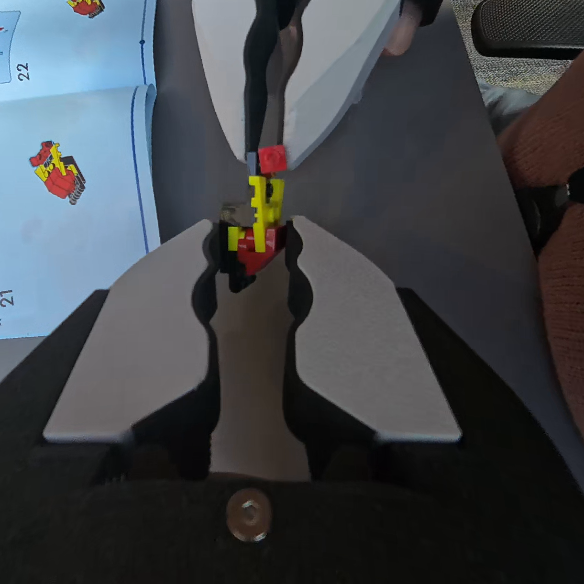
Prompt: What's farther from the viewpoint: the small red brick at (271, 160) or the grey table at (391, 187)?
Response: The grey table.

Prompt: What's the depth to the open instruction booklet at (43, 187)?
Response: Roughly 16.5 cm.

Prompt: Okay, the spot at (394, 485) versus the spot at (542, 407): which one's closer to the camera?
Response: The spot at (394, 485).

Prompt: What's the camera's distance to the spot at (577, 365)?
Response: Roughly 16.7 cm.

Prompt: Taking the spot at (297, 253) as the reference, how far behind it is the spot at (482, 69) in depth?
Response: Roughly 98.3 cm.

